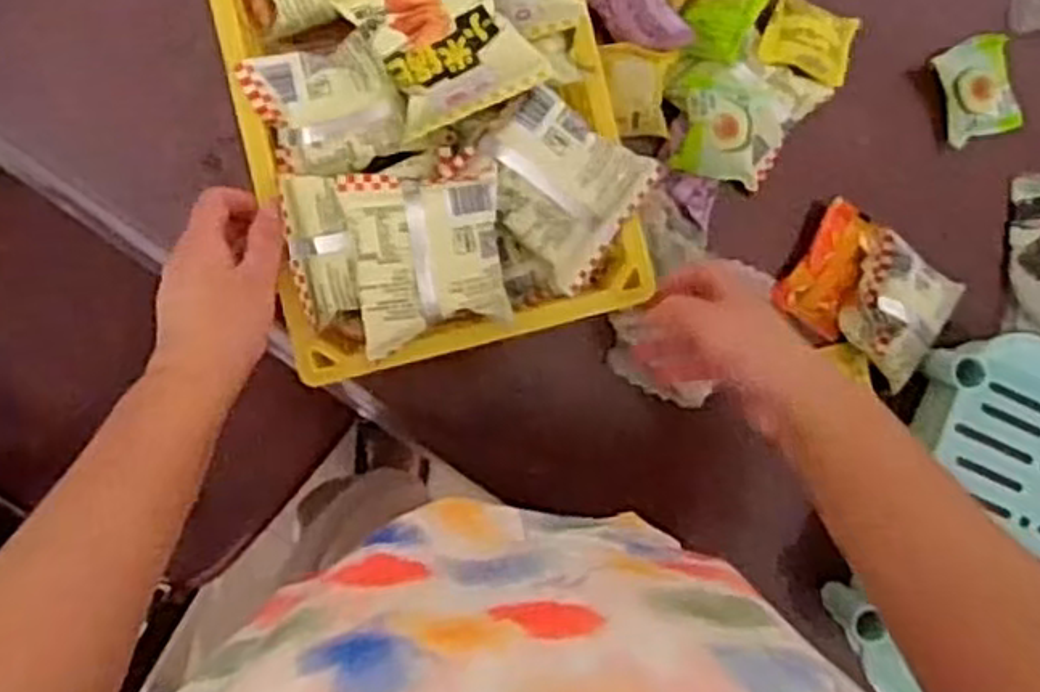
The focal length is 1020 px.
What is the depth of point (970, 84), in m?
0.72
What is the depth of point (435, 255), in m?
0.58
